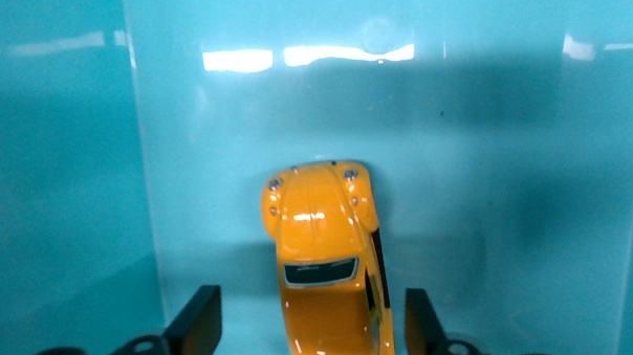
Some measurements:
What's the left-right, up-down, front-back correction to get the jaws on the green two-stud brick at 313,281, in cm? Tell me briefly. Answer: I can't find the green two-stud brick in this picture.
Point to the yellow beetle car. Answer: 328,272
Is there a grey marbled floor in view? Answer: No
